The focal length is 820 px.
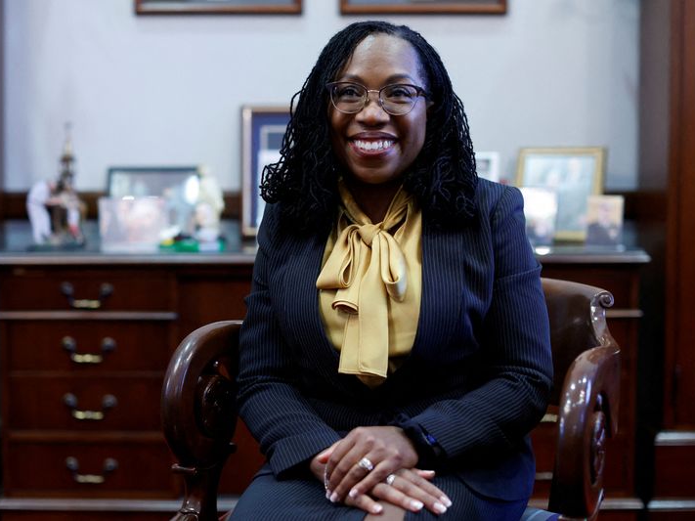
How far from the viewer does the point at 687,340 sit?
8.90 feet

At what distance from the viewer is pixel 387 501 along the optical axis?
4.37ft

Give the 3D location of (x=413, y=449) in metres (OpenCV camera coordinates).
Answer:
(0.11, 0.32, 1.41)

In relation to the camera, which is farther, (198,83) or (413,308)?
(198,83)

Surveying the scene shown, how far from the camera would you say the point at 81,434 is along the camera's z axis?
2.66 metres

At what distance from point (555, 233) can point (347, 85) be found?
1624 millimetres

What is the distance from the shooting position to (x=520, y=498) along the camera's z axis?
1467 millimetres

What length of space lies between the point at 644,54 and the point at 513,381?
1.92 meters

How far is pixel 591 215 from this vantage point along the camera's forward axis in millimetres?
2885

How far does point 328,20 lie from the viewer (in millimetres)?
3052

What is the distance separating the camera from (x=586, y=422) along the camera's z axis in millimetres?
1247

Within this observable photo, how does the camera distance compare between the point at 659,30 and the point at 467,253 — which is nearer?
the point at 467,253

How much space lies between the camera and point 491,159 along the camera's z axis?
2987 mm

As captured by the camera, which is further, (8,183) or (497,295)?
(8,183)

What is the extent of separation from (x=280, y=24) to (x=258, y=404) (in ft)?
6.23

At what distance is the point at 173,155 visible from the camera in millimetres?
3098

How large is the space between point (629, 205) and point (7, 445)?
7.62 ft

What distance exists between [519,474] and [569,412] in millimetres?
284

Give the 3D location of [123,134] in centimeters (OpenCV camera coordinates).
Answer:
(-85, -48, 309)

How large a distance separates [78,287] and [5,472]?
656 mm

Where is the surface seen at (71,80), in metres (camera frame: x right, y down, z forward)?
(-1.04, -0.68, 3.08)
